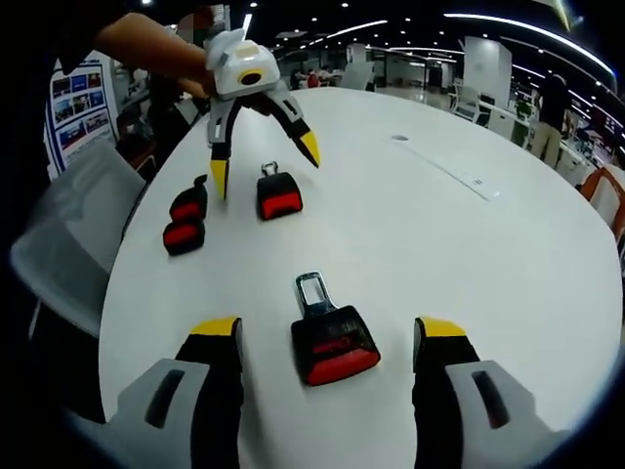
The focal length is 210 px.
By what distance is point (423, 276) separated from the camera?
164 millimetres

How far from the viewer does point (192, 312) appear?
15.3 centimetres

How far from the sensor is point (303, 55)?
4.873m

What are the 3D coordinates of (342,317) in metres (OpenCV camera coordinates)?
(0.015, 0.054, 0.120)

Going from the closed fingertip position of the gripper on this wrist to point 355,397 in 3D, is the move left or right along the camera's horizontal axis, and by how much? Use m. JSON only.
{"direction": "right", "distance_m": 0.020}

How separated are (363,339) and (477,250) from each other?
0.165 meters

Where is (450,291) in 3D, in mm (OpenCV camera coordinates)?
(115, 53, 148)

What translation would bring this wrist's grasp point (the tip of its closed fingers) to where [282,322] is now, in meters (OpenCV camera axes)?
(-0.032, 0.009, 0.021)

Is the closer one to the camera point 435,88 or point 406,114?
point 406,114

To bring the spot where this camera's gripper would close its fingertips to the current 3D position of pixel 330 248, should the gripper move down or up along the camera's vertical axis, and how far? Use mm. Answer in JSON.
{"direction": "up", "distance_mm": 44}

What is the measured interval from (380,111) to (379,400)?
791mm

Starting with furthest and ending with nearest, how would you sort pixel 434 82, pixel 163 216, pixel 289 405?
pixel 434 82 → pixel 163 216 → pixel 289 405

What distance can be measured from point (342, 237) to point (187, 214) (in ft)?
0.653

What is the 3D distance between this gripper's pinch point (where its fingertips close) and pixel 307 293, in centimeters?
3.9

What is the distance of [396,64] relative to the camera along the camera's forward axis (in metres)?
4.333

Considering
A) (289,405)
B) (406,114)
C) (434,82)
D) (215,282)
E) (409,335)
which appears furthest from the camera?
(434,82)

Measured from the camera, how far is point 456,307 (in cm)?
13.6

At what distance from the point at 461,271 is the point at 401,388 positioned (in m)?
0.121

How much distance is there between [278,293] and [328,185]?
0.560ft

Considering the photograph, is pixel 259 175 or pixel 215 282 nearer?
pixel 215 282

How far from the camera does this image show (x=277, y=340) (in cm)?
13.5

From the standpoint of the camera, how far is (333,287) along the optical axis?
16.6cm

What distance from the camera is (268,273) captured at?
182mm

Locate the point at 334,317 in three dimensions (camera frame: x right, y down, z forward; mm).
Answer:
(10, 54, 121)

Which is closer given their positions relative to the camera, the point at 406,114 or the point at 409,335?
the point at 409,335

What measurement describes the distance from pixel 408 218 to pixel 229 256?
200 millimetres

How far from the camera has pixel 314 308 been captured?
141mm
